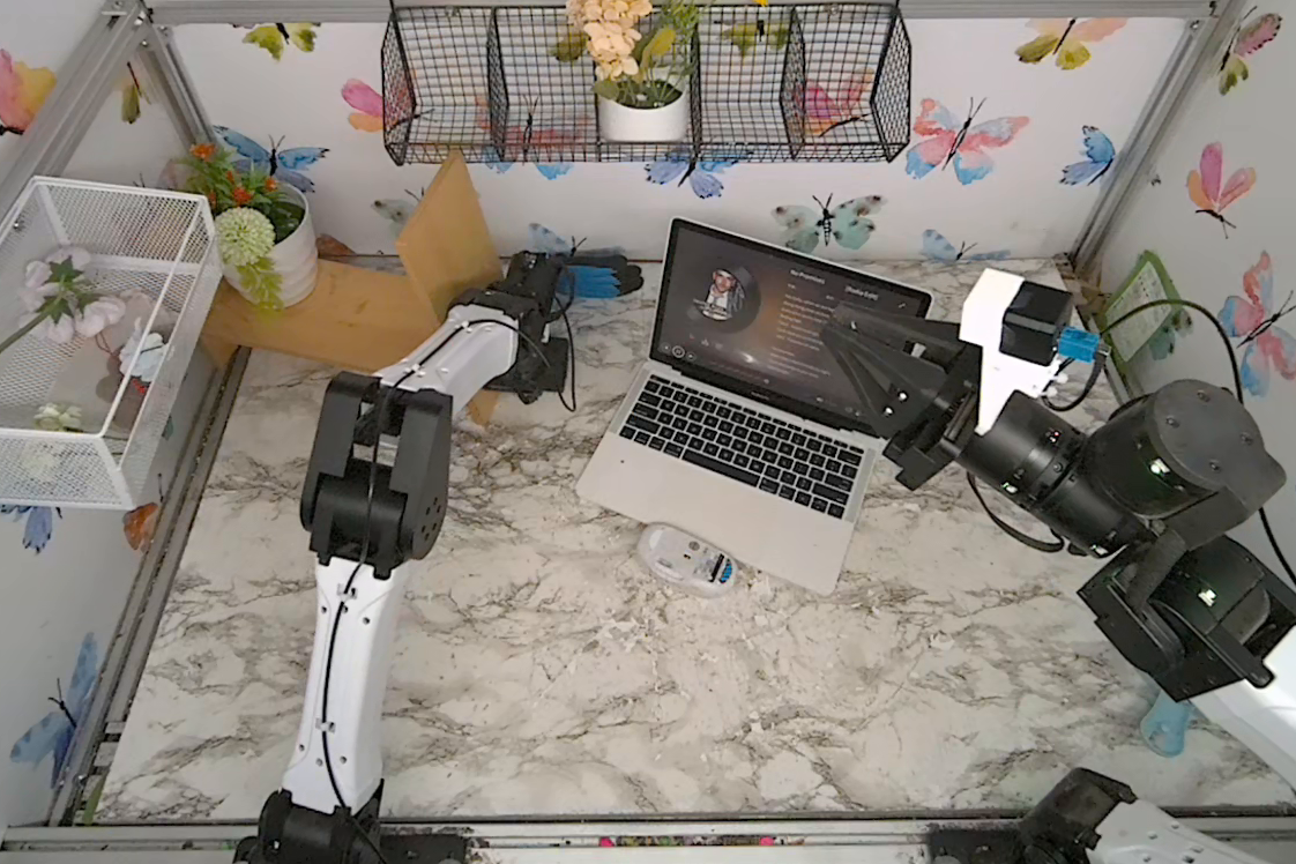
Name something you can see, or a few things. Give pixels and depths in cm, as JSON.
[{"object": "white pot peach flowers", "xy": [643, 56], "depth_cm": 87.9}, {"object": "white pot green plant", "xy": [266, 239], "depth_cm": 95.6}, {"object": "white wireless mouse", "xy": [673, 552], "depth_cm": 92.2}]
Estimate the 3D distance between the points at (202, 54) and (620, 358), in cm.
61.8
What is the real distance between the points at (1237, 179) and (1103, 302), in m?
0.29
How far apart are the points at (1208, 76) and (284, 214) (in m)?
1.10
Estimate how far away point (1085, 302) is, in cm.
120.6
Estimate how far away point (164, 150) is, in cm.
104.5
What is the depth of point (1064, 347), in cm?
43.9
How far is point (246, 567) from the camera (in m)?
0.95
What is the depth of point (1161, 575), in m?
0.45
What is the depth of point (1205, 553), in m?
0.48
